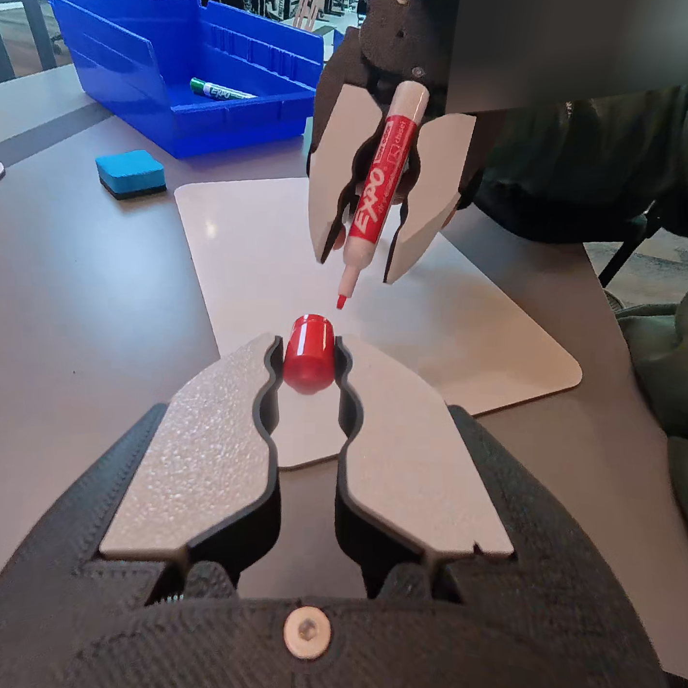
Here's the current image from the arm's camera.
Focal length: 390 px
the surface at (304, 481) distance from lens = 187 mm.
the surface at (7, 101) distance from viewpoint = 478 mm.
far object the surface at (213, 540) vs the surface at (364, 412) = The surface at (364, 412).
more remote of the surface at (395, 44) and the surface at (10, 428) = The surface at (395, 44).
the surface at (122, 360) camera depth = 220 mm.
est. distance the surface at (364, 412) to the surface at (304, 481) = 111 mm.
